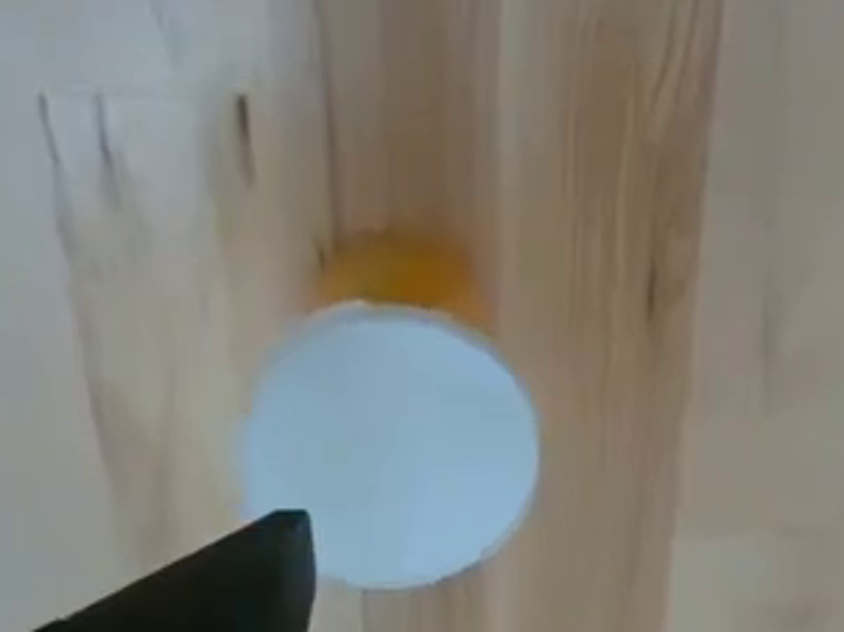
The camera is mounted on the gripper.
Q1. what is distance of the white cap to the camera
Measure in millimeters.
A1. 133

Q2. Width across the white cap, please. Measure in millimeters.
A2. 43

